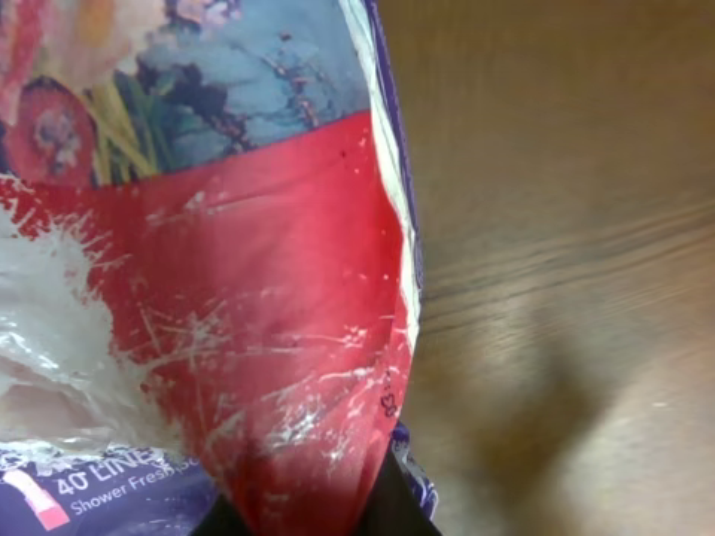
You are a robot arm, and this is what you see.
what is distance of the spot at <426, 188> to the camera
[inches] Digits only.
9.8
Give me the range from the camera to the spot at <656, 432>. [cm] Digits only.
33.8
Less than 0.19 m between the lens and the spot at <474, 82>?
no
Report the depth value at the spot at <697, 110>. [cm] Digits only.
29.3
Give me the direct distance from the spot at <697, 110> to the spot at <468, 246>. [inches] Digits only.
6.4
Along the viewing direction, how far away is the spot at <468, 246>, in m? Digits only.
0.264
